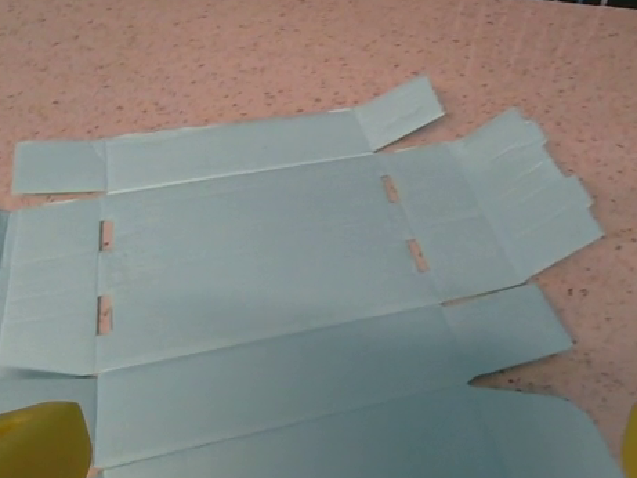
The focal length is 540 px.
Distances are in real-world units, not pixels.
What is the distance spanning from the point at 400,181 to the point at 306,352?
111mm

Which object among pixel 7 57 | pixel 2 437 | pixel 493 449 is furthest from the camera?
pixel 7 57

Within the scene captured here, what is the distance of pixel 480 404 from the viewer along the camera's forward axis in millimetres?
214

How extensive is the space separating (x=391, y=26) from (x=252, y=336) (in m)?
0.26

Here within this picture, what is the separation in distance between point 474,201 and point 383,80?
11.5 centimetres

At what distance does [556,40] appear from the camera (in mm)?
380

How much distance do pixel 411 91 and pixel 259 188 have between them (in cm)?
10.5

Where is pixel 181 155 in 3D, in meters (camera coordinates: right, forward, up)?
(-0.076, 0.303, 0.047)

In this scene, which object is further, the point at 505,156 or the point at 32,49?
the point at 32,49

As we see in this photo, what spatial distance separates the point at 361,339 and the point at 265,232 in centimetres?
7.4

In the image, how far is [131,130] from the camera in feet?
1.04

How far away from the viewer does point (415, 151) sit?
30.5 centimetres

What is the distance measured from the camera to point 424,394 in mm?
217

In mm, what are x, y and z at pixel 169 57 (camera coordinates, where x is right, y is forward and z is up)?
(-99, 363, 121)

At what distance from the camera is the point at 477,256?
0.26 m

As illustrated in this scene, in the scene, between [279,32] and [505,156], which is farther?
[279,32]

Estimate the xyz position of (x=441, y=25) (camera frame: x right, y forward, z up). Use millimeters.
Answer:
(91, 391, 158)

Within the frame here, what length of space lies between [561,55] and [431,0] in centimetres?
11.0

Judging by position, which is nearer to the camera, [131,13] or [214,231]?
[214,231]

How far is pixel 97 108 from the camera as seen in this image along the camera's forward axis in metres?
0.33

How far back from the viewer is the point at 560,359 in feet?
0.74

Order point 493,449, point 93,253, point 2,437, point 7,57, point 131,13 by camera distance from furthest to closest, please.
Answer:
point 131,13, point 7,57, point 93,253, point 493,449, point 2,437

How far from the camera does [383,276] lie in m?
0.25
